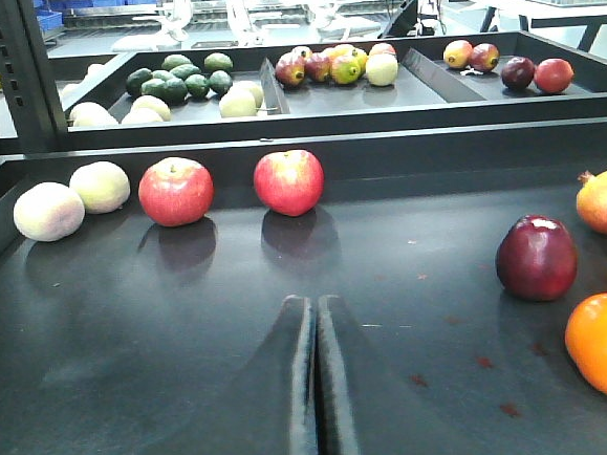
Prompt: Depth estimate for point [525, 397], please. (in millimetres)
Response: About 437 millimeters from the camera.

Prompt: Range to point [288, 121], in millimetres?
Response: I'd estimate 906 millimeters.

Prompt: What's farther from the viewpoint: point [199, 378] or point [82, 293]?
Response: Point [82, 293], I'd say.

Prompt: Range to point [573, 158], in millimetres?
Response: Depth: 847 millimeters.

Prompt: Calculate the distance from point [199, 378] to point [573, 158]. (in millimetres)
Response: approx 698 millimeters

Prompt: What is the depth value of point [128, 171], in millimetres?
Response: Looks like 819 millimeters.

Prompt: In this picture, how far from the camera is point [225, 130], in millimetres?
Response: Close to 909 millimeters.

